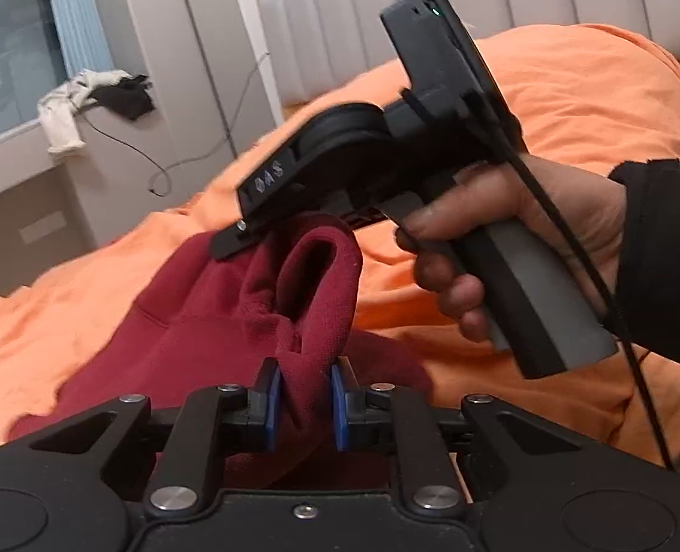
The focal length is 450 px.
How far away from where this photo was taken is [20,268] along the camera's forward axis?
1.84 m

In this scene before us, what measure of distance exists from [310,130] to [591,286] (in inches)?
5.16

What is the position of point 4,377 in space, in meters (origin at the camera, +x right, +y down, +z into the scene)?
(-0.372, 0.118, 0.390)

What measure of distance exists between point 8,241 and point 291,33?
5.492 feet

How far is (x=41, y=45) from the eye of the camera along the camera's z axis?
1950mm

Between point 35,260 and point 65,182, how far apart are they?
1.747 ft

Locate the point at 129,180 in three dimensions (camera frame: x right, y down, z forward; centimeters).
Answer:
(-87.0, -39.5, 168.7)

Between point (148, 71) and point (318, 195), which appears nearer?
point (318, 195)

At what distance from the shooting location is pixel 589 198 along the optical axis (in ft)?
0.52

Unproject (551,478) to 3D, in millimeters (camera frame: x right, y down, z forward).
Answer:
(36, 35, 65)

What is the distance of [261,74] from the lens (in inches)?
77.60

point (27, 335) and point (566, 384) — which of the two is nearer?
point (566, 384)

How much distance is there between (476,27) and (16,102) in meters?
2.41

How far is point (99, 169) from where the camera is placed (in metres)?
1.60

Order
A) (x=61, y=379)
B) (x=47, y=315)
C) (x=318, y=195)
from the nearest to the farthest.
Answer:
(x=318, y=195)
(x=61, y=379)
(x=47, y=315)

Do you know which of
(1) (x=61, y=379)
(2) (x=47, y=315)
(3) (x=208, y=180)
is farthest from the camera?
(3) (x=208, y=180)

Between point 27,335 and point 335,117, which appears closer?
point 335,117

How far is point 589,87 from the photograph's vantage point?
47.1cm

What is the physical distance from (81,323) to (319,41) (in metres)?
1.17

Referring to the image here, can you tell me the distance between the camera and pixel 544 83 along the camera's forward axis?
513 mm

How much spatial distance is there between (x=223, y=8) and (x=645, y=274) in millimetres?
2185

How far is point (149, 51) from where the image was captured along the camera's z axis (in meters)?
1.64

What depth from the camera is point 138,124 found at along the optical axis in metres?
1.67
